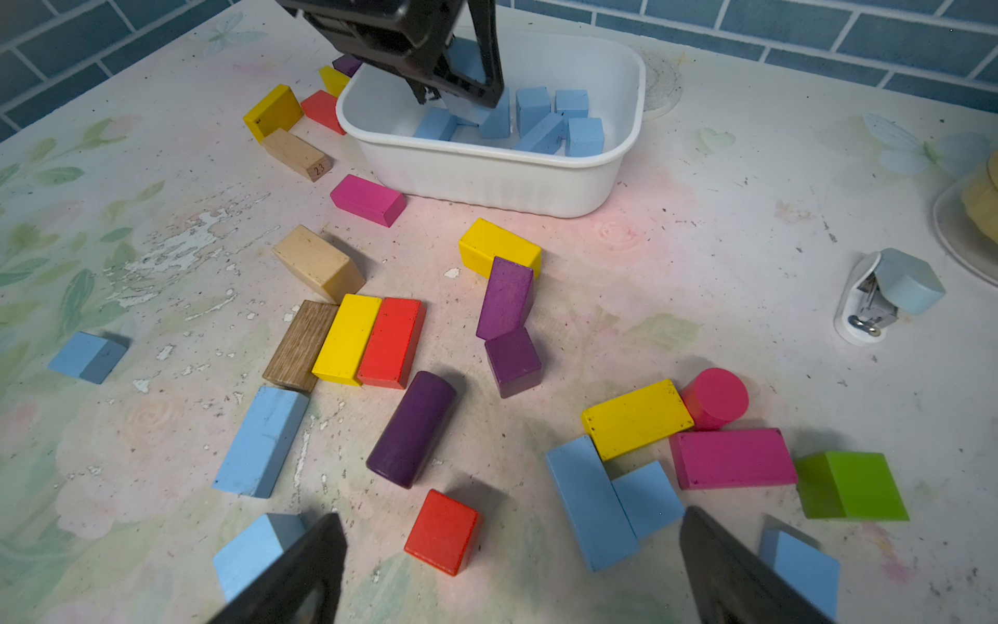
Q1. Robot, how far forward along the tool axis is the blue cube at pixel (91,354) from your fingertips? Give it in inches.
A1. 6.0 in from the fingertips.

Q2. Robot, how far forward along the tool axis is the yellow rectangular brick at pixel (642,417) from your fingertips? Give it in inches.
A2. 4.2 in from the fingertips.

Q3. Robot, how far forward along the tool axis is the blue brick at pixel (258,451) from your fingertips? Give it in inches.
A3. 3.8 in from the fingertips.

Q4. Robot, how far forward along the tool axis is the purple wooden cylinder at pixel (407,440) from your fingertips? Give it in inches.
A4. 3.5 in from the fingertips.

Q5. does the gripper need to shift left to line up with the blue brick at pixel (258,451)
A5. Yes.

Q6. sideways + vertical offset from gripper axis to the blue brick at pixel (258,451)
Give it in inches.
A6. The sideways and vertical offset from the gripper's axis to the blue brick at pixel (258,451) is 6.1 in to the left and 2.9 in down.

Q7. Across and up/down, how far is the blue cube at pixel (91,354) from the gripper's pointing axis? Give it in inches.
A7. To line the gripper up with the blue cube at pixel (91,354) in its own frame, it should move 11.8 in to the left and 1.7 in down.

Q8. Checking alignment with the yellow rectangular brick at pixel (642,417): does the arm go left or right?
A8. Right!

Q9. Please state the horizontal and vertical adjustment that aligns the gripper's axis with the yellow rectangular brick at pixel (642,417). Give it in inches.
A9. It's 3.3 in to the right and 2.2 in down in the gripper's frame.

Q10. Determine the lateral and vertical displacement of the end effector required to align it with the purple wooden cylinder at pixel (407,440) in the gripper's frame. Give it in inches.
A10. The alignment correction needed for the purple wooden cylinder at pixel (407,440) in the gripper's own frame is 2.2 in to the left and 2.3 in down.

